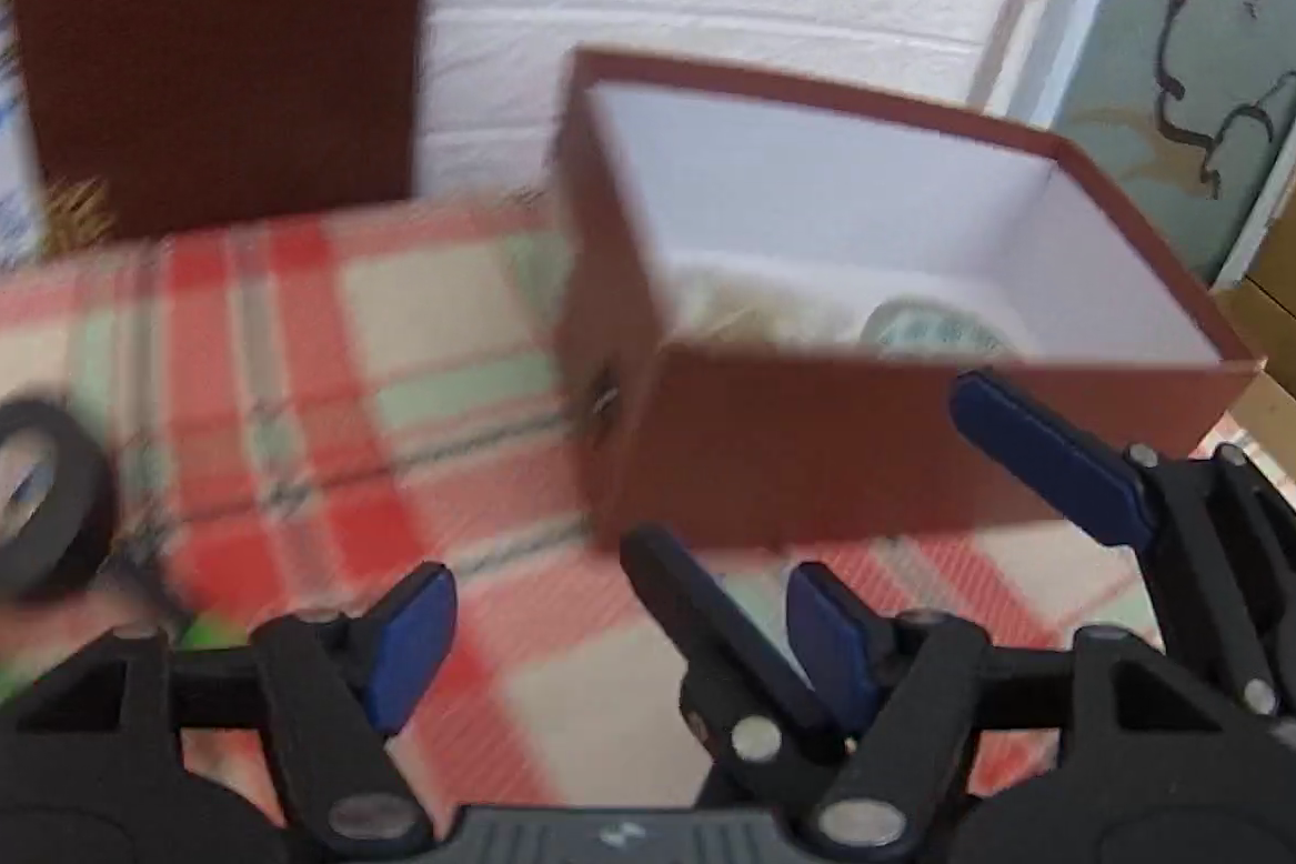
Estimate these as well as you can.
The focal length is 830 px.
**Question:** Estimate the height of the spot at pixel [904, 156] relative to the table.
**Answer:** About 7.7 cm

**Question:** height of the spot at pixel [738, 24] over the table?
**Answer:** About 7.7 cm

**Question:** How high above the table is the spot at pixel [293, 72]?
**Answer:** About 6.8 cm

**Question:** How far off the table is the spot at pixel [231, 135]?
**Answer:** About 3.9 cm

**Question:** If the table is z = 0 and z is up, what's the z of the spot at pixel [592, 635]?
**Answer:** About 0.0 cm

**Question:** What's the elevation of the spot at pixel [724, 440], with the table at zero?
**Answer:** About 6.8 cm

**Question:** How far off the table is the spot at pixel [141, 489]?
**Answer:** About 0.0 cm

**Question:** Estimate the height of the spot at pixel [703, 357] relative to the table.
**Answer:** About 10.2 cm

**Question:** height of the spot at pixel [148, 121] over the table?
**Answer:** About 5.4 cm

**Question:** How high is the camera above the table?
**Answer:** About 23.6 cm

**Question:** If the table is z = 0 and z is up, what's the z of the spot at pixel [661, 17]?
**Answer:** About 8.0 cm

